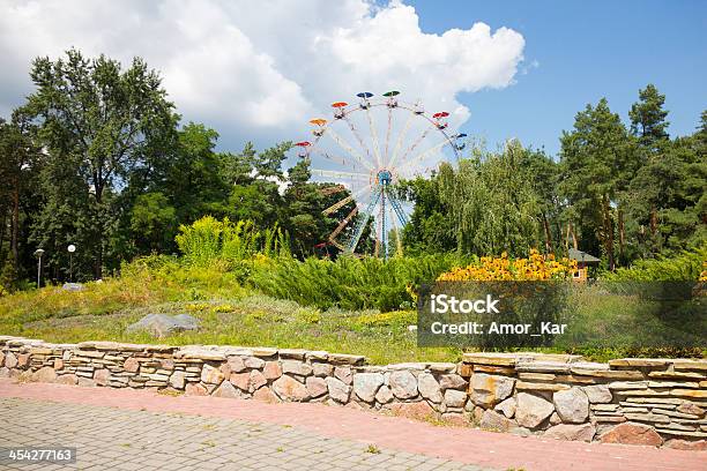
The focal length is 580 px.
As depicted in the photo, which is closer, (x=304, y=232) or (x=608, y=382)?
(x=608, y=382)

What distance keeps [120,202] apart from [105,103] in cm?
535

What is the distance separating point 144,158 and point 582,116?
2908cm

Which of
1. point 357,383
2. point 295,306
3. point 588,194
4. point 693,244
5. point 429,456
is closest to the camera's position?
point 429,456

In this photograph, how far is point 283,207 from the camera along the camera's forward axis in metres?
42.4

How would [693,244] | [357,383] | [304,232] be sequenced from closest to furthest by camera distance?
[357,383], [693,244], [304,232]

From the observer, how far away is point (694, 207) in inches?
1225

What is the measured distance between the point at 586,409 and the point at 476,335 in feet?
7.11

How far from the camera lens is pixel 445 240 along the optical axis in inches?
1107

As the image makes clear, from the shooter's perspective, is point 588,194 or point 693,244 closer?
point 693,244

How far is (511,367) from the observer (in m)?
5.35

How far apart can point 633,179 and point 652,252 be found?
4.64 metres

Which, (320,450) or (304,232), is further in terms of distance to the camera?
(304,232)

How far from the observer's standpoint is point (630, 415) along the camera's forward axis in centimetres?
486

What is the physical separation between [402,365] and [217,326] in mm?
4678

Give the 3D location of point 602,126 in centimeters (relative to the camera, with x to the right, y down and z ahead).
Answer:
(1572, -689, 3638)

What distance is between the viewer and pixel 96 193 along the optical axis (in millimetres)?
30906

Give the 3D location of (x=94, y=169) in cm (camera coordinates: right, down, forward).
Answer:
(-1351, -346, 3000)

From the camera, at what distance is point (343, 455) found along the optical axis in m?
4.57

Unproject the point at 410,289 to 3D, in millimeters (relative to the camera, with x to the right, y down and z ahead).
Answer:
(1021, 959, 10281)

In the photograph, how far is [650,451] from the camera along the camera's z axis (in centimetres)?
463

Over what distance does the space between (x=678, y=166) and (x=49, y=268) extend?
4085cm

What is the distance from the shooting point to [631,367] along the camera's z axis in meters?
4.90
